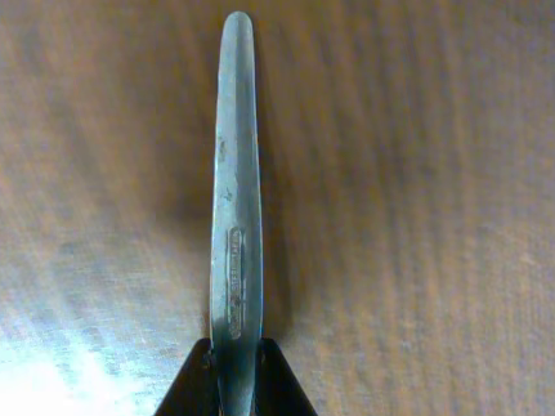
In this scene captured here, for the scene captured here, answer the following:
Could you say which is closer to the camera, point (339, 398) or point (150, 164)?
point (150, 164)

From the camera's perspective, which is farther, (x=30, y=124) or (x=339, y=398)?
(x=339, y=398)

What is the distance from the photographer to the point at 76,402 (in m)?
0.10

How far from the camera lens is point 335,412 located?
0.367 feet

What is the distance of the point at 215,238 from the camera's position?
3.46 inches

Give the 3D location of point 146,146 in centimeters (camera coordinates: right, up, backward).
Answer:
(-2.7, 1.3, -8.3)

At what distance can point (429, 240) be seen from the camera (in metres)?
0.10

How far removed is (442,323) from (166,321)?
70 millimetres

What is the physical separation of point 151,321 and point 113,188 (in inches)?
1.26

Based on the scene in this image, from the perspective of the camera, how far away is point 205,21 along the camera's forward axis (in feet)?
0.26

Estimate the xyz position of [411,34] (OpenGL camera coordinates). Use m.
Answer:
(0.027, 0.036, -0.089)

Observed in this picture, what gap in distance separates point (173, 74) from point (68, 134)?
0.94 inches

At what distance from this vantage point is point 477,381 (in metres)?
0.12

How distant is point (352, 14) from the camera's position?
85 millimetres

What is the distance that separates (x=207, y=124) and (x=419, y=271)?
0.204 ft

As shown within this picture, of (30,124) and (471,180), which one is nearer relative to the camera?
(30,124)

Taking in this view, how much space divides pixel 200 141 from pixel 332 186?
31mm

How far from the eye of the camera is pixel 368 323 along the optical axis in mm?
106

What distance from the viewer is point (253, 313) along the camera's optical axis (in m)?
0.09

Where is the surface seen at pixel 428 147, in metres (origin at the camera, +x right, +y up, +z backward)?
(0.033, 0.013, -0.097)
